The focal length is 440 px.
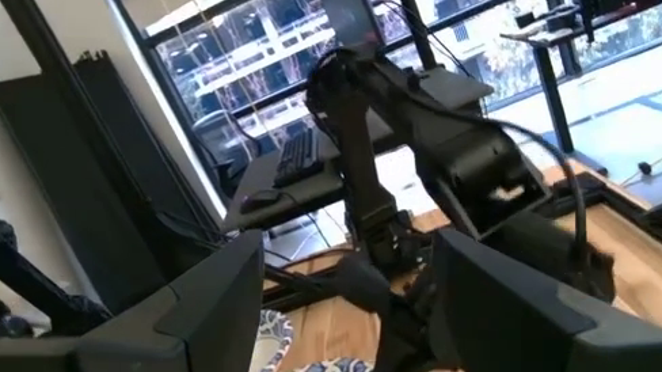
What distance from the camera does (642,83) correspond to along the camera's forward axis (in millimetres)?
3023

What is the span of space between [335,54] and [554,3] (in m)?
3.501

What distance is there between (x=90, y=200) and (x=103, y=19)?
135.8 centimetres

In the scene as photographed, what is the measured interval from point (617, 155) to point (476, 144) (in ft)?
8.041

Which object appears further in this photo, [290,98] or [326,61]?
[290,98]

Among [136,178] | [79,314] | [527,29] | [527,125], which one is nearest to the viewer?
[136,178]

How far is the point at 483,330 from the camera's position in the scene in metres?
0.083

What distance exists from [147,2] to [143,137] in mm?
1058

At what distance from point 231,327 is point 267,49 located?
3507 millimetres

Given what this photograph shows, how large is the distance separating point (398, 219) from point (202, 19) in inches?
120.32

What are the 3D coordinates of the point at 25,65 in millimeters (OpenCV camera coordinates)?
(-2201, -862, 3018)

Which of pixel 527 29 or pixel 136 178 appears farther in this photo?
pixel 527 29

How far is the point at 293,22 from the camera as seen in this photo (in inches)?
130.65

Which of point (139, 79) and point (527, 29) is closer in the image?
point (527, 29)

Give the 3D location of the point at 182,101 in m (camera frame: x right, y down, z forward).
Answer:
(-1.200, -0.684, 3.480)

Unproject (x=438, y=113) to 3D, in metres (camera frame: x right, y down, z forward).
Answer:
(0.101, -0.069, 0.419)

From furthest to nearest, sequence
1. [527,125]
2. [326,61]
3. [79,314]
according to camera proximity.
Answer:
[527,125] → [79,314] → [326,61]

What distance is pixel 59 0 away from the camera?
3.023 m

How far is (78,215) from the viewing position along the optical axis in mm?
2809

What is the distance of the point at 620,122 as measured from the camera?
2.687 m

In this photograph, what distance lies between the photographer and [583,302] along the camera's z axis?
0.230 feet

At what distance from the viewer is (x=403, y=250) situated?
2.525 feet

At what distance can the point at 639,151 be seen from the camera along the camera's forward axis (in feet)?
7.696
